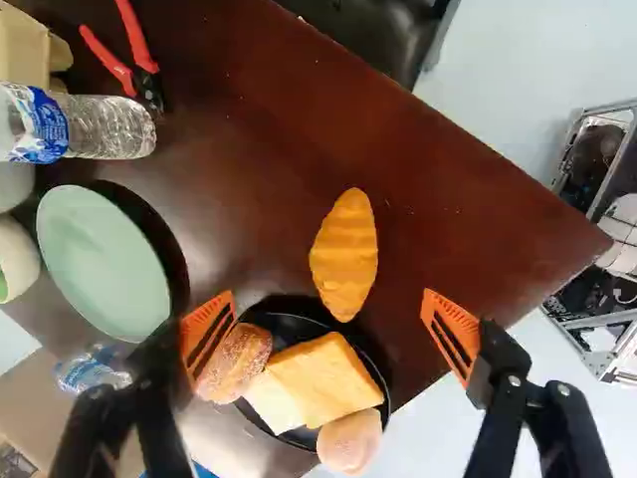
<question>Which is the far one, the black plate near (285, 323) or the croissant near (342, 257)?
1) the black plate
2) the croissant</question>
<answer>1</answer>
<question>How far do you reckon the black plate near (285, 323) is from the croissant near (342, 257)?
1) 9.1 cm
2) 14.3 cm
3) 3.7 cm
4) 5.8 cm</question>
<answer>2</answer>
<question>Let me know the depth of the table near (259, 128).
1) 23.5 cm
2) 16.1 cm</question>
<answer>1</answer>
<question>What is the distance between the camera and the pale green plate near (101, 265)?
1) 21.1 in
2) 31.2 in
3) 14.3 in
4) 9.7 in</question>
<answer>3</answer>
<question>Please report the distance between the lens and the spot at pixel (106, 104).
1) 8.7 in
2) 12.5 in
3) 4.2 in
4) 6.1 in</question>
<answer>1</answer>
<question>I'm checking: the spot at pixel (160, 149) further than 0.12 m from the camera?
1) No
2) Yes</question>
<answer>2</answer>
